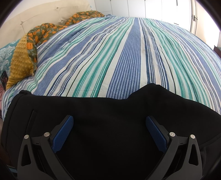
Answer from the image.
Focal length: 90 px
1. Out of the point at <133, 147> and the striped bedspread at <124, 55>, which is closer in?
The point at <133, 147>.
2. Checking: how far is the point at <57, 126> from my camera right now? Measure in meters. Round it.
0.08 meters.
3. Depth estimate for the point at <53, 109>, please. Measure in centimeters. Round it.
11 centimeters.
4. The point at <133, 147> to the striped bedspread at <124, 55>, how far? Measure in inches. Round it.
7 inches.
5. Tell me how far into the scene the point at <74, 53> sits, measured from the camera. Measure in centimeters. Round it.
24 centimeters.
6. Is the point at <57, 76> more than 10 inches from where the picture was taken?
Nope.
